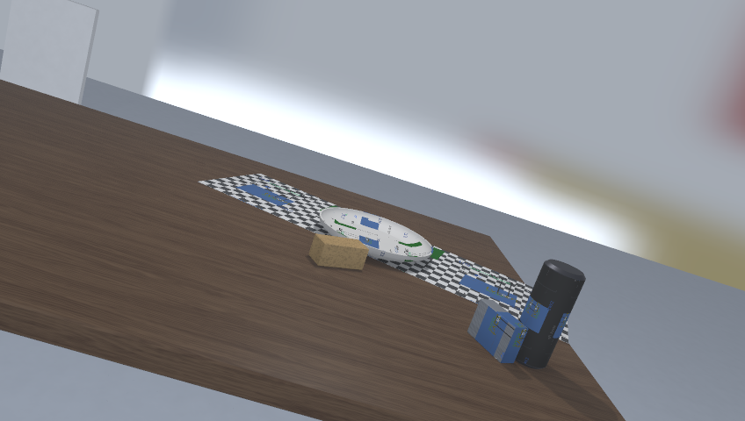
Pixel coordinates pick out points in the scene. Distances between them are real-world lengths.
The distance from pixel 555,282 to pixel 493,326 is 3.8 inches.
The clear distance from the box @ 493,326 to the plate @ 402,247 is 7.2 inches.
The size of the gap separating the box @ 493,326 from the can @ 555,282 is 0.2 inches.
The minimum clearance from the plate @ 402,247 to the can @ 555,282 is 8.7 inches.
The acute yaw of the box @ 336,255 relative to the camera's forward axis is 56°.
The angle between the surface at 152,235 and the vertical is 90°.
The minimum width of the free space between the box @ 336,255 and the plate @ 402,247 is 0.5 inches.
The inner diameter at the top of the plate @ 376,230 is 8.1 inches.
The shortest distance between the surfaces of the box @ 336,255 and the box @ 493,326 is 7.3 inches.
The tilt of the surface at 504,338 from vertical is 0°.
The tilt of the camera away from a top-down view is 77°.
